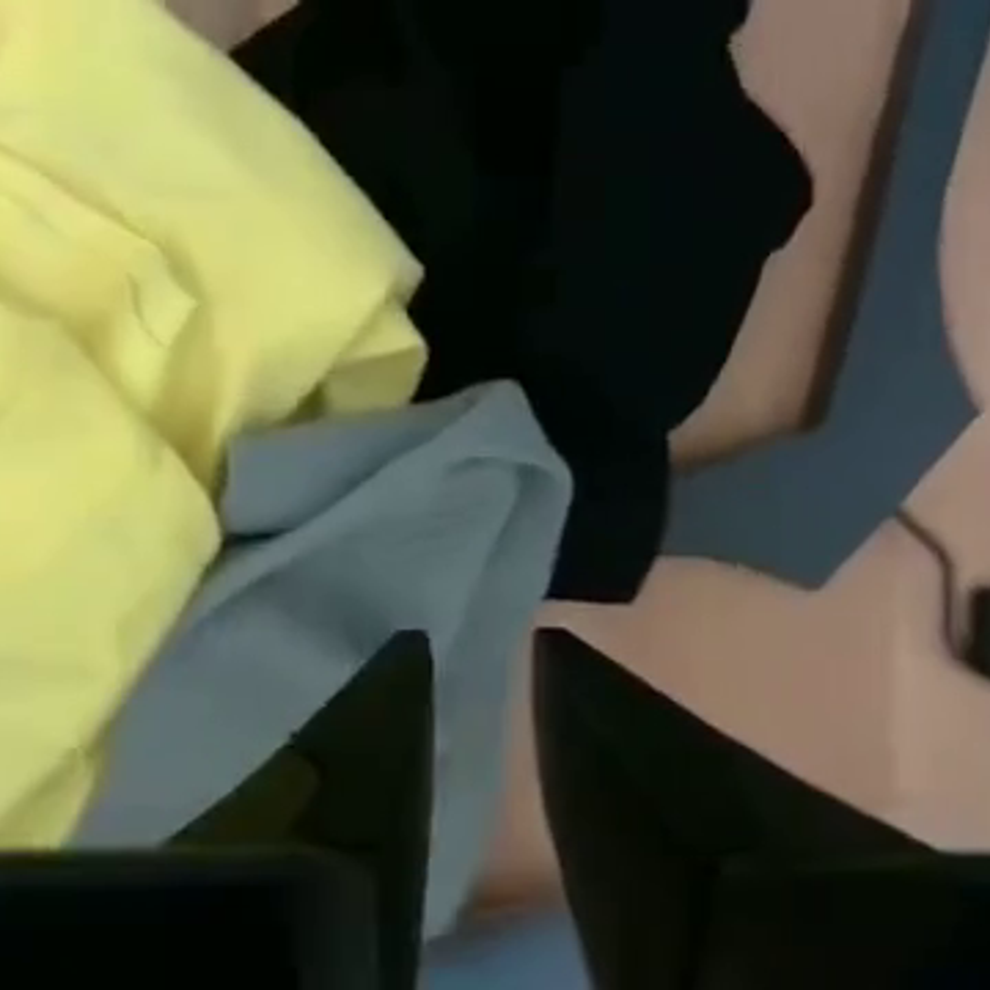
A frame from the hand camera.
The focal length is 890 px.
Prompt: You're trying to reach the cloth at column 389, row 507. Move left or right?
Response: left

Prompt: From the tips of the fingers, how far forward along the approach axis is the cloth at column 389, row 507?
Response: 8.7 cm

